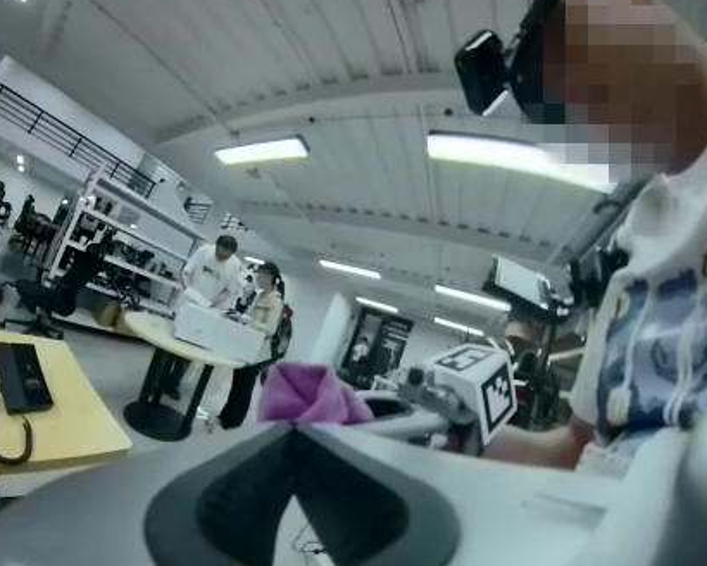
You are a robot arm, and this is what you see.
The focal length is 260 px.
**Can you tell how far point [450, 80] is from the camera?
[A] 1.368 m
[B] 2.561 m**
A

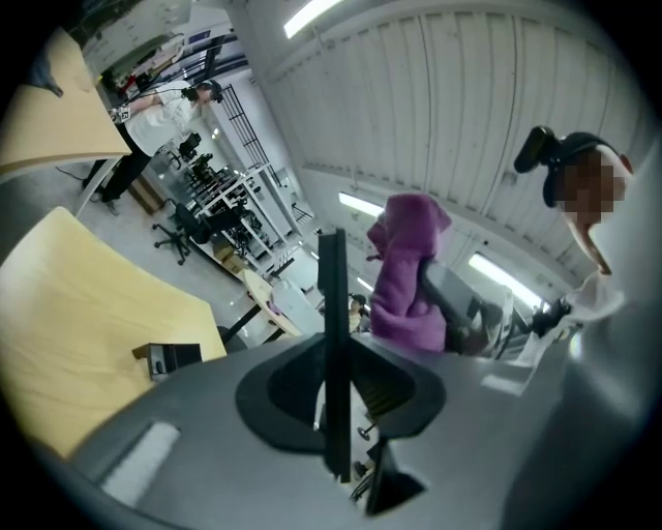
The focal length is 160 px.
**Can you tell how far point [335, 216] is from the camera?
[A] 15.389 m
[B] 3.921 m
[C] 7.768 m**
B

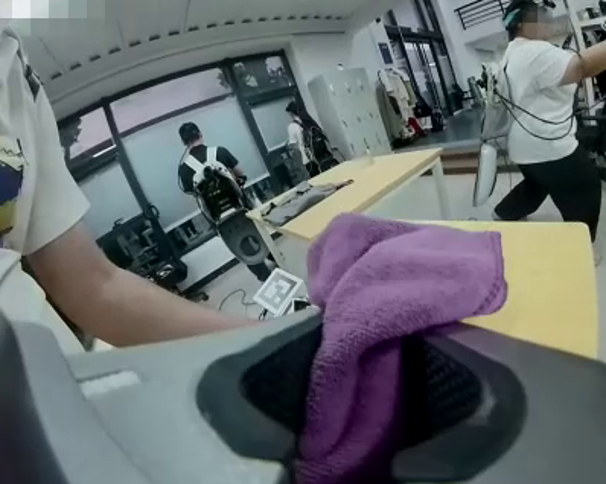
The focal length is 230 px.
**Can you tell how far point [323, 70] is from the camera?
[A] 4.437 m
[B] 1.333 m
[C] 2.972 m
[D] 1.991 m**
C

